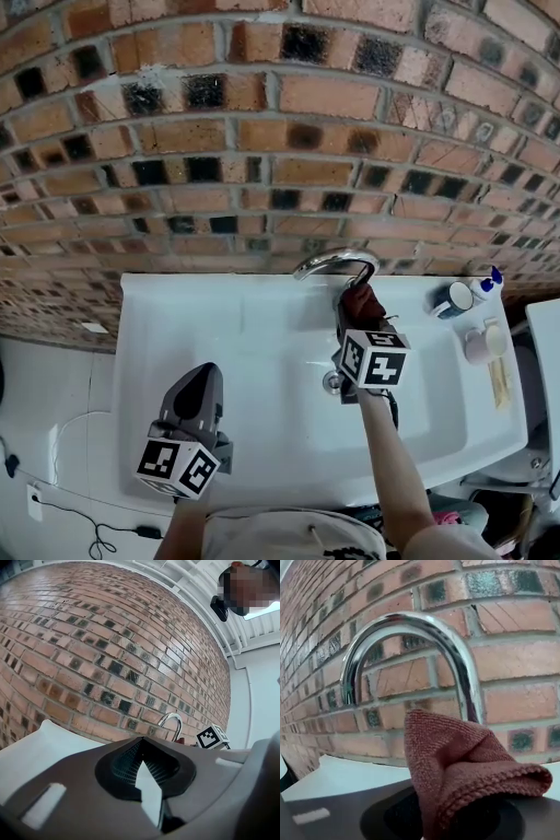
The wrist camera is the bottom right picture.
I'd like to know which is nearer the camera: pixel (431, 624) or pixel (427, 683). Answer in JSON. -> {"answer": "pixel (431, 624)"}
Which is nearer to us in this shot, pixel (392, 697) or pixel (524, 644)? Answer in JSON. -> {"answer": "pixel (524, 644)"}
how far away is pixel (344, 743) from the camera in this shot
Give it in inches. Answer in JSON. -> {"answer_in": 12.4}
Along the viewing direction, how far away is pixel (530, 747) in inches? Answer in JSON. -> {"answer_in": 5.2}
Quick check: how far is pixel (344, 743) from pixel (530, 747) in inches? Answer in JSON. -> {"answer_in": 16.5}
